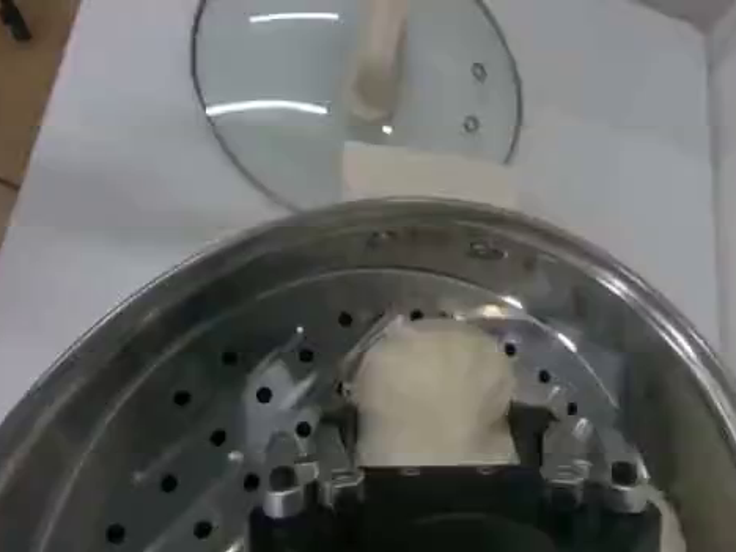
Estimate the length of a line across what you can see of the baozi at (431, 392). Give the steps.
True size ≈ 6.4 cm
Edges: (351, 392), (513, 392)
Size in the image = 513 - 351 = 162 px
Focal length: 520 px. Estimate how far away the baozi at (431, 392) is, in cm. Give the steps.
Distance = focal length · true size / size in the image = 520 · 6.4 / 162 = 20.5 cm
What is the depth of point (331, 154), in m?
0.421
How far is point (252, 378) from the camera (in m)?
0.223
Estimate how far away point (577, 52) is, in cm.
52.6
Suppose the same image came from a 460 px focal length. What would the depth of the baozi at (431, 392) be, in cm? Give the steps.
Distance = focal length · true size / size in the image = 460 · 6.4 / 162 = 18.2 cm
